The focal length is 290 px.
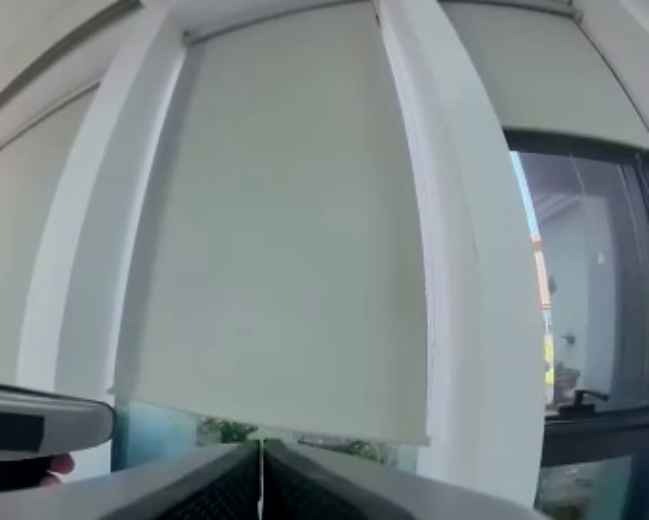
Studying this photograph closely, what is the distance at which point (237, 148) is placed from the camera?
0.71 metres

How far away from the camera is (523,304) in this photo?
12.97 inches

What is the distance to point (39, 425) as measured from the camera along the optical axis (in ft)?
0.25

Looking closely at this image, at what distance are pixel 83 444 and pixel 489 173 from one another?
515 millimetres

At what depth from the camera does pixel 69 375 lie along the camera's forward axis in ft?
1.43

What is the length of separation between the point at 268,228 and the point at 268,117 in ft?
1.09

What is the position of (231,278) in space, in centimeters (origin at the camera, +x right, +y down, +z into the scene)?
(-19.7, 3.7, 59.2)

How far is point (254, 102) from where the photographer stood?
758 mm

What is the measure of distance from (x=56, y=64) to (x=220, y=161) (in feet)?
4.23

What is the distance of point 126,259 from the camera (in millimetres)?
643

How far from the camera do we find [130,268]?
2.095 feet

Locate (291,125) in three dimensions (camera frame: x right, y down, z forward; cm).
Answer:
(-7.6, -34.4, 70.7)

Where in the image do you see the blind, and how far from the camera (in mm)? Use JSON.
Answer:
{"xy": [287, 226], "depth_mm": 615}

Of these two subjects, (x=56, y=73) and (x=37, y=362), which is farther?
(x=56, y=73)

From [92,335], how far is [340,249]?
23.57 inches

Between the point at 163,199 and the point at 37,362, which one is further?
the point at 163,199

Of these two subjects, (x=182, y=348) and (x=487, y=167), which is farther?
(x=182, y=348)

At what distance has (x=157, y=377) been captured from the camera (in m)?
0.54
